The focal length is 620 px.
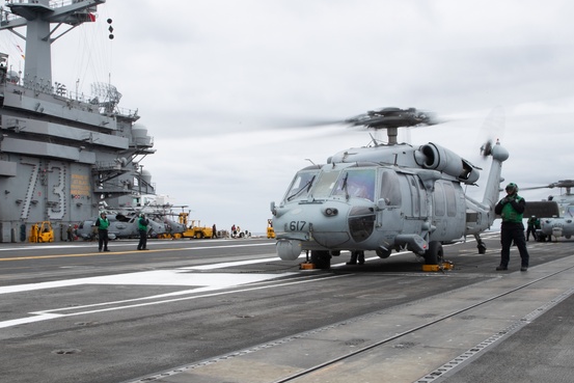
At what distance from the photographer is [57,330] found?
6.67 metres

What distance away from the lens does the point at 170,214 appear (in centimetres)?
5525

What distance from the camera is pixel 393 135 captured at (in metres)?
16.5

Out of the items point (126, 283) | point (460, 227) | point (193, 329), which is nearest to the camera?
point (193, 329)

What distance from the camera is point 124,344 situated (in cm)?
596

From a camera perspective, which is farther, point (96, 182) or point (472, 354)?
point (96, 182)

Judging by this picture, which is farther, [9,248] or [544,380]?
[9,248]

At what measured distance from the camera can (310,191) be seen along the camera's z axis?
13.9 m

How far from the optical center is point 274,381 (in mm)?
4572

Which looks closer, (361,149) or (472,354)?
(472,354)

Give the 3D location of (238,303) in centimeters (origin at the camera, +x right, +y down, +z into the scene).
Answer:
(-70, 161, 888)

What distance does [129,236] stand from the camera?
149 feet

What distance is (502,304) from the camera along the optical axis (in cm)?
869

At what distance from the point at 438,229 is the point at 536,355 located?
398 inches

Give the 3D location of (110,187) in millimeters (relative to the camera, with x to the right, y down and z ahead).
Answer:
(-15245, -342, 53317)

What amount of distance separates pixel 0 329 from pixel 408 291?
6.37m

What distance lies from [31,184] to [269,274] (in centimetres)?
3557

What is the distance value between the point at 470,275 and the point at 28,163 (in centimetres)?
3831

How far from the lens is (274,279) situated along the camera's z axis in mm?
12478

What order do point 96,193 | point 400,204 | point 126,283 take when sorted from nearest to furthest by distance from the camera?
1. point 126,283
2. point 400,204
3. point 96,193

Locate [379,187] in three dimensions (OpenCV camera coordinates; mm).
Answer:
(1992, -85, 13531)

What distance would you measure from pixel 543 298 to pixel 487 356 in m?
4.54

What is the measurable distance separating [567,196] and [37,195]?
1409 inches
